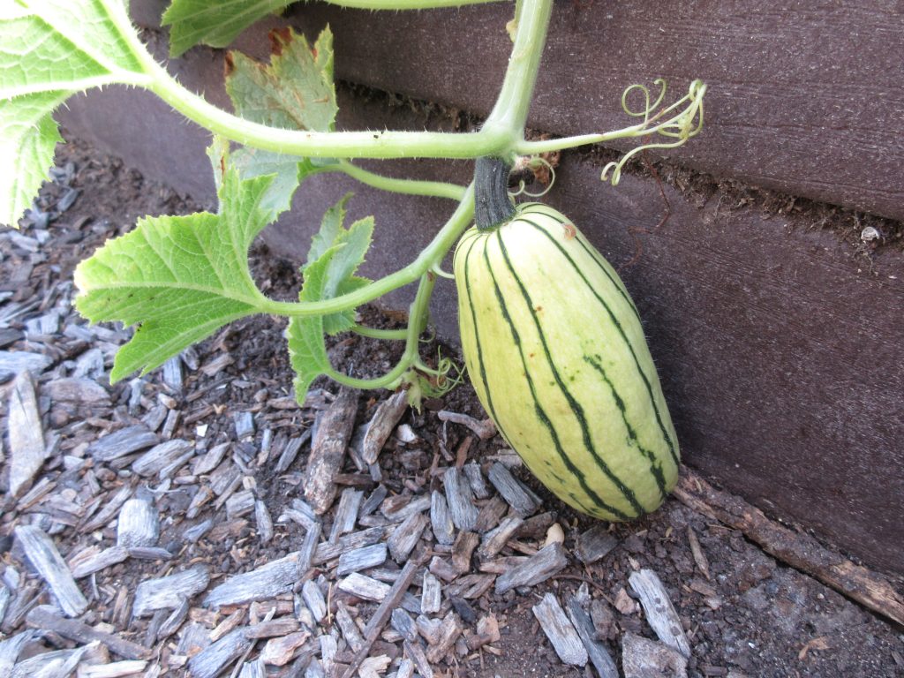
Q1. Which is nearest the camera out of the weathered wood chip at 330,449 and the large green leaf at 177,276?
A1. the large green leaf

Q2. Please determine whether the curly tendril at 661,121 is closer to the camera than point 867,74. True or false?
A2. false

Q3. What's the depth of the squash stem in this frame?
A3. approx. 52.3 cm

